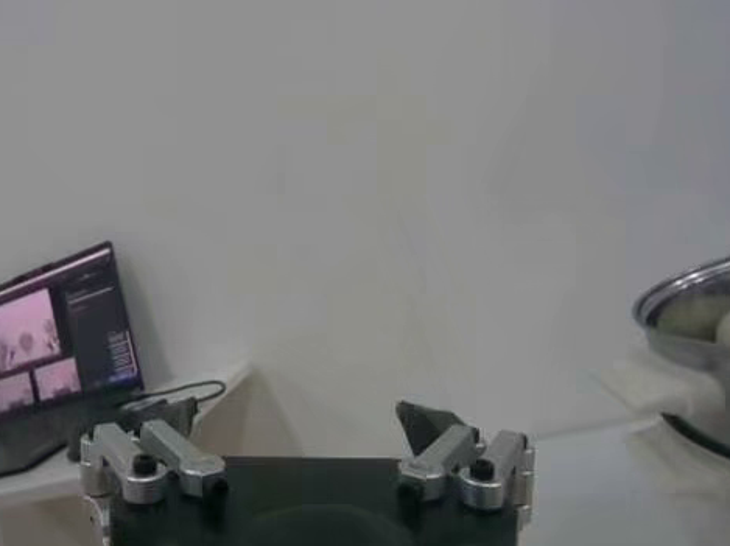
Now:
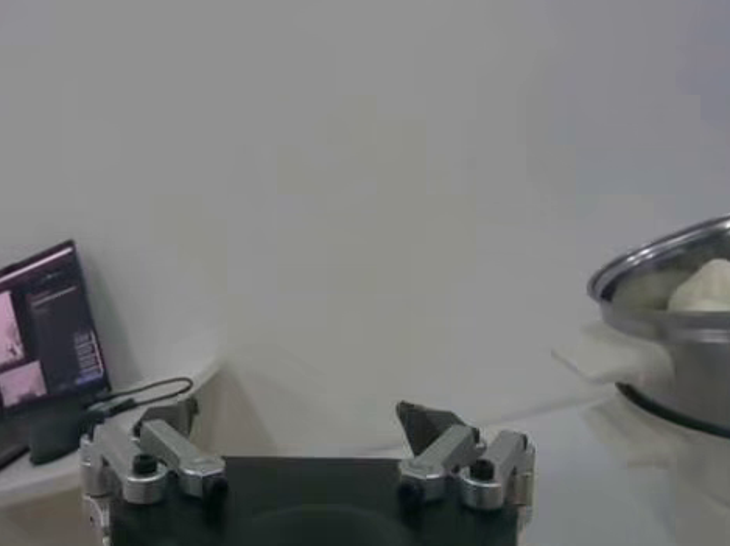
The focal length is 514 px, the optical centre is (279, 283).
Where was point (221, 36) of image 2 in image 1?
[262, 44]
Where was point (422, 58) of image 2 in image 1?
[464, 69]
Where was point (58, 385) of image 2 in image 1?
[92, 381]
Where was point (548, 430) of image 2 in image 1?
[585, 452]
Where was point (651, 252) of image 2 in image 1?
[699, 277]
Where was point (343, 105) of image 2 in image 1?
[382, 114]
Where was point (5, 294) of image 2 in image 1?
[44, 292]
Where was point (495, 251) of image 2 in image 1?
[533, 265]
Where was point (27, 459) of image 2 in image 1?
[64, 455]
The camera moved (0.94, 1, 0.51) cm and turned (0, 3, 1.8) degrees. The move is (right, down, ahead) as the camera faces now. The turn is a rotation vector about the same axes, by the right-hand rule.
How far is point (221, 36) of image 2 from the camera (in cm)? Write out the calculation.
In image 1: (262, 44)
Lens distortion: small
With the camera's turn undone = (262, 44) rotated by (0, -3, -1.8) degrees = (227, 44)
Disparity in y = 44 - 36 = 8 px, too small to triangulate
Depth ≈ 74.3 cm
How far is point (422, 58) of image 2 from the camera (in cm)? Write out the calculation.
In image 1: (464, 69)
Lens distortion: small
With the camera's turn undone = (464, 69) rotated by (0, -3, -1.8) degrees = (427, 67)
Disparity in y = 67 - 58 = 9 px, too small to triangulate
Depth ≈ 66.7 cm
